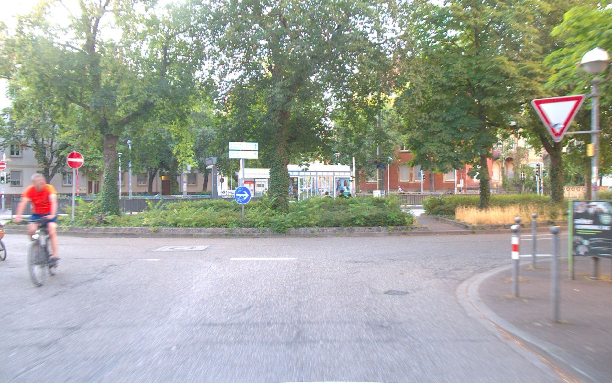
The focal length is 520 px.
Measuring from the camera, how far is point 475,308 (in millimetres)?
6636

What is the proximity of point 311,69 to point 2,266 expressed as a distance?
9522 mm

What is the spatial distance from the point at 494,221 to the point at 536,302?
12.6 metres

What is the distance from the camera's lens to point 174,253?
41.5 ft

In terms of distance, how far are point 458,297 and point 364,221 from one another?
34.5 ft

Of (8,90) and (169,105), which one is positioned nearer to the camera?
(169,105)

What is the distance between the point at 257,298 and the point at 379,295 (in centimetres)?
169

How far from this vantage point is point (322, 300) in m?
7.00

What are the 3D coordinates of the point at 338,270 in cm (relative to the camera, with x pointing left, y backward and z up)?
(-60, -969, -139)

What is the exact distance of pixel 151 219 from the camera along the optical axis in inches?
724

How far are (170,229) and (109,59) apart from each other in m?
5.59

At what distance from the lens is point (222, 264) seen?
34.4 ft

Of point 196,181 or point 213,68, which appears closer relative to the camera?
point 213,68

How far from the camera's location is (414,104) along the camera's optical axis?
19621mm

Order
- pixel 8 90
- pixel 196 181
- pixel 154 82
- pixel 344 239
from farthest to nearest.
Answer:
pixel 196 181 → pixel 8 90 → pixel 154 82 → pixel 344 239

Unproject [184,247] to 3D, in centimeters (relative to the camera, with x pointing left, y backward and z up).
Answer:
(320, -1384, -140)

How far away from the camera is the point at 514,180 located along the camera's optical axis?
6768 cm

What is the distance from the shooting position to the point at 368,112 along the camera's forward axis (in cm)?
2022

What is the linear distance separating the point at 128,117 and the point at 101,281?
13.2 meters

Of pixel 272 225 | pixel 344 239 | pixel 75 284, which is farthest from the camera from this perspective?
pixel 272 225

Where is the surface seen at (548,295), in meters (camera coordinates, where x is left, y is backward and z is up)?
(-3.35, -7.19, -1.36)

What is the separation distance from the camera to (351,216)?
18067mm

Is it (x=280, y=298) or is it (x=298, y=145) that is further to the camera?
(x=298, y=145)
